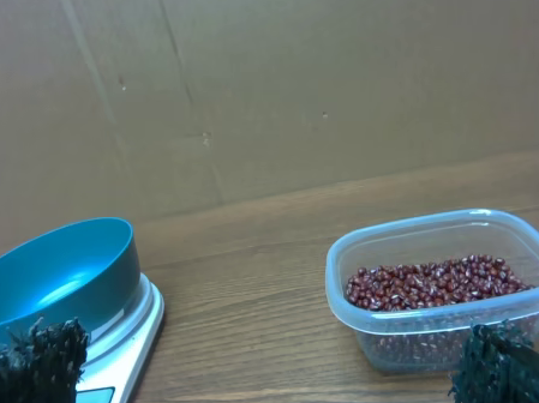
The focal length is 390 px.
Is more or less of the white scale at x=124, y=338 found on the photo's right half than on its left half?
less
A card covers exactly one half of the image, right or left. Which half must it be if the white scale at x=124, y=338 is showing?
right
